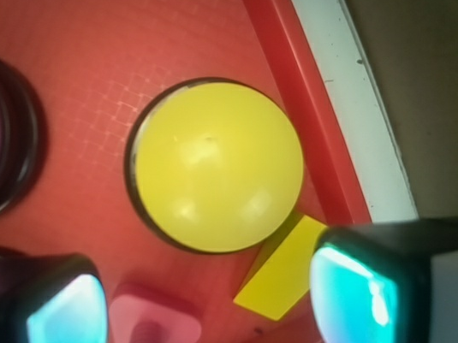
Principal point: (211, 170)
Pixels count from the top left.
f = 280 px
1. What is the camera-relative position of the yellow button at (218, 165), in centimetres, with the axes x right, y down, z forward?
(0.3, -0.2, 11.2)
